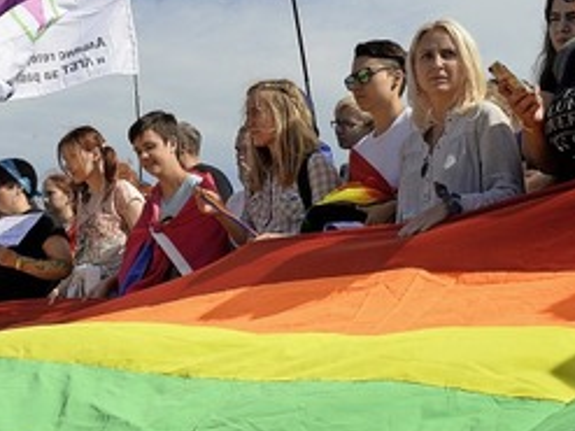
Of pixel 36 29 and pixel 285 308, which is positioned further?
pixel 36 29

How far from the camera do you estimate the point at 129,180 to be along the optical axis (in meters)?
5.95

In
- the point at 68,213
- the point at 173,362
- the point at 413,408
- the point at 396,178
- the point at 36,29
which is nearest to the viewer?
the point at 413,408

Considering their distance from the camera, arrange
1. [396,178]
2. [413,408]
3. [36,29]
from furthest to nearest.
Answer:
[36,29] → [396,178] → [413,408]

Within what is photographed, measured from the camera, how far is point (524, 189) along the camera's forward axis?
3.87m

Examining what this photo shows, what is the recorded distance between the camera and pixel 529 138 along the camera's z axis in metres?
3.59

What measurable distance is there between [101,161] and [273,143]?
1153mm

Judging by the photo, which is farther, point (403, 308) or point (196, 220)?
point (196, 220)

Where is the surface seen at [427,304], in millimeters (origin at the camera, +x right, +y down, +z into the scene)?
(407, 259, 3302)

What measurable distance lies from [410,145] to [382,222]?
0.35 meters

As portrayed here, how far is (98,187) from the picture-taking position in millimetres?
5616

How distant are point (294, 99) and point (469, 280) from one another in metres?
1.74

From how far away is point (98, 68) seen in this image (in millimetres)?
8221

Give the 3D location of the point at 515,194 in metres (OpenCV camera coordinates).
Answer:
(0.76, -0.07, 3.78)

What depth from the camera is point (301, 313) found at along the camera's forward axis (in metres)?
3.54

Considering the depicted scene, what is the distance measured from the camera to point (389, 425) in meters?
2.27

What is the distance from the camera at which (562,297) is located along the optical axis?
3.08m

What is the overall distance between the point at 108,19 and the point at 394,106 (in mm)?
4059

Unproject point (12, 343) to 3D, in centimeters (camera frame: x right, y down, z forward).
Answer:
(-89, 42, 358)

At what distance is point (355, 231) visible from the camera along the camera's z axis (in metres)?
4.02

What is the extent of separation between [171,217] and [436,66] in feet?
5.04

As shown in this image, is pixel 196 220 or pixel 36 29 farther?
pixel 36 29

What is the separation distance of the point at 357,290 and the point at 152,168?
185cm
